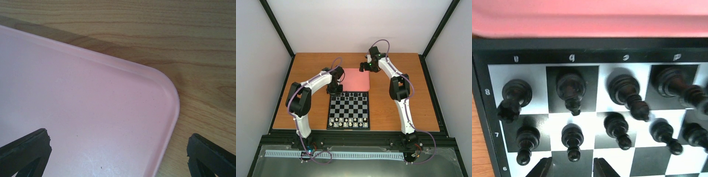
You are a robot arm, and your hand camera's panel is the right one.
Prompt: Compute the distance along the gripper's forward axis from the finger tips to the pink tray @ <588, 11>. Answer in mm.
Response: 47 mm more.

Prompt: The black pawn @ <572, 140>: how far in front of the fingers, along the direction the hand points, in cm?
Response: 2.5 cm more.

